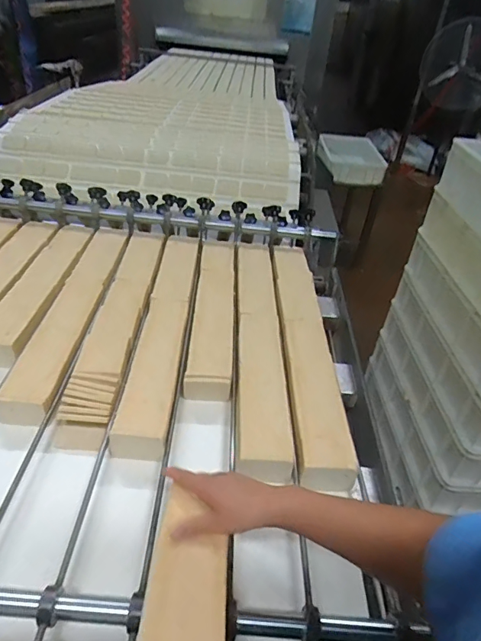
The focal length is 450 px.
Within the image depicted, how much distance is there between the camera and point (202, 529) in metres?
0.473

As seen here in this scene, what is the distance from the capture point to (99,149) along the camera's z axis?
5.274ft

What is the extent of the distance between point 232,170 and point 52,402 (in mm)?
1142

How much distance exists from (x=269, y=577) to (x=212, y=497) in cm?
13.4

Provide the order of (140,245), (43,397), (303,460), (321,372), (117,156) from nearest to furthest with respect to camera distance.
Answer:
(303,460) → (43,397) → (321,372) → (140,245) → (117,156)

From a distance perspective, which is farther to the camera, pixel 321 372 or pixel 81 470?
pixel 321 372

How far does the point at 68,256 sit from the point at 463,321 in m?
0.964

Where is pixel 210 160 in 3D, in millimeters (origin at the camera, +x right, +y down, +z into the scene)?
(-109, -576, 1613)

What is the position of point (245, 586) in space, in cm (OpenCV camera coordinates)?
(0.6, 32.1, 54.0)

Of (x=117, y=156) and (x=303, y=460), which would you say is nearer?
(x=303, y=460)

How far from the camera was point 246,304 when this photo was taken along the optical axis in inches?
35.30

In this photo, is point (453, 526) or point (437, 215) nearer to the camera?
point (453, 526)

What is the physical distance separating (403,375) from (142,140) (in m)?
1.241

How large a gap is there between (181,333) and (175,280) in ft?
0.632

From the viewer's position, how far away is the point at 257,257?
104.5 centimetres

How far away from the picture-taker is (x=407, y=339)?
1.449m

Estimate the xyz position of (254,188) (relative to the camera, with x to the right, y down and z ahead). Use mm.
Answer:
(50, -466, 1575)

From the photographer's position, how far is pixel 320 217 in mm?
1681

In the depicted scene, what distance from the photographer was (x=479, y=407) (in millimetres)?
1058

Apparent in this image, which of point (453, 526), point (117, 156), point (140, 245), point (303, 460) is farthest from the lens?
point (117, 156)

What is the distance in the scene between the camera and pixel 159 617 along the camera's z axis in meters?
0.400

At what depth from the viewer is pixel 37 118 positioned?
1.717 metres

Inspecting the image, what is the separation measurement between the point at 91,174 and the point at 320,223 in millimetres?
840
